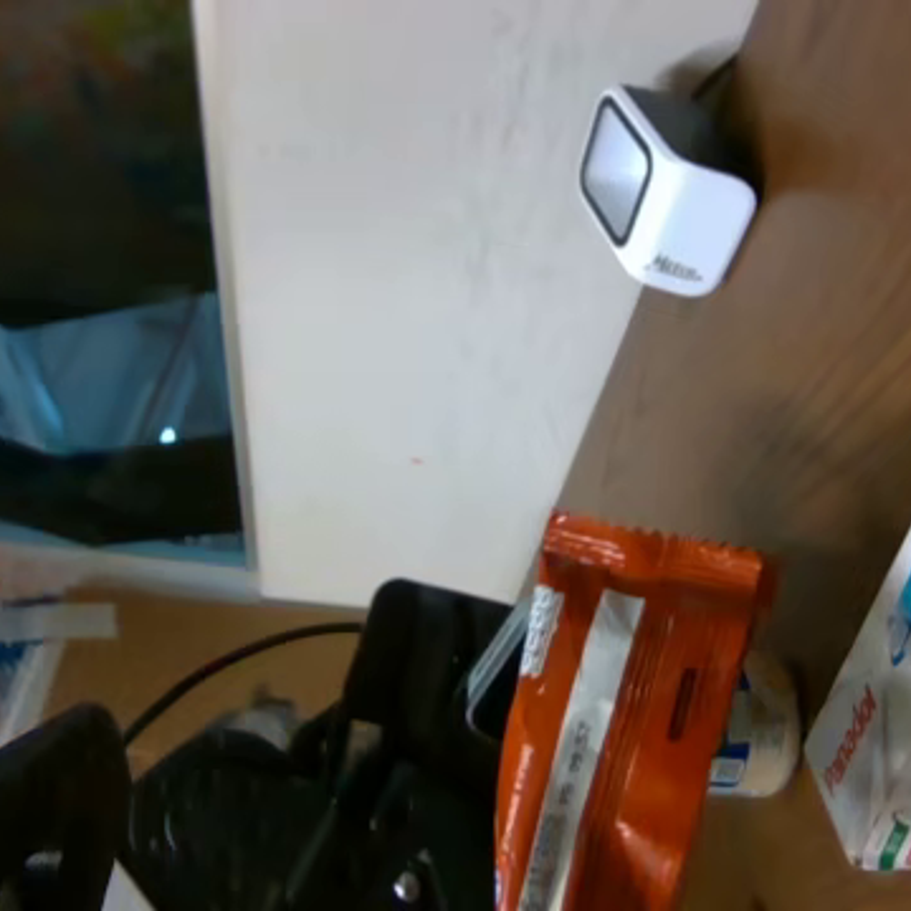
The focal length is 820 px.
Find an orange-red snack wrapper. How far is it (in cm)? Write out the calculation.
Position in the image: (649, 598)
Opposite edges: (511, 707), (715, 746)
Apparent size = √((715 − 511)² + (746 − 707)²) = 208 px
Actual size ≈ 4.4 cm
Depth = focal length × actual size ÷ apparent size = 820 × 4.4 ÷ 208 = 17.3 cm
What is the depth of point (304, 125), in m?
0.59
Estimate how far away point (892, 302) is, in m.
0.34
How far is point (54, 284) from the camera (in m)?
0.76
